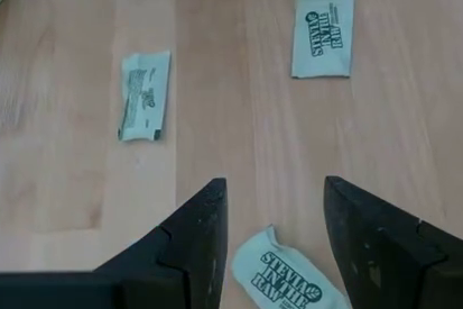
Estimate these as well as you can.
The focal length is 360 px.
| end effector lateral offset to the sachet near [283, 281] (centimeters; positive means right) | 1.1 |
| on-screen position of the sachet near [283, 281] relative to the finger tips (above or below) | below |
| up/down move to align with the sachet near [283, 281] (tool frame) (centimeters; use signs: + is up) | -7.5 |
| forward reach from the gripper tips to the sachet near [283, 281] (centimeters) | 4.2 |
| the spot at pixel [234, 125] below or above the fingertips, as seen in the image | above |
